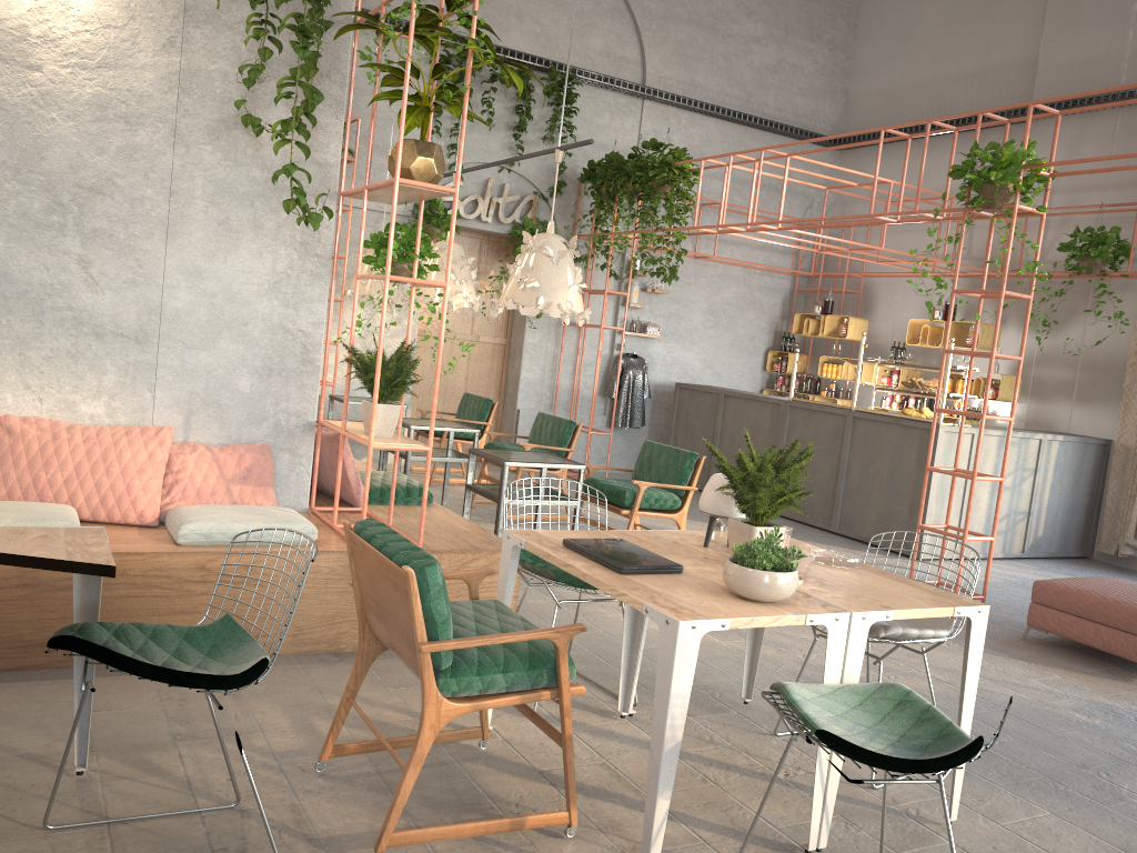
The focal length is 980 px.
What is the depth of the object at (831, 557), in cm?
399.8
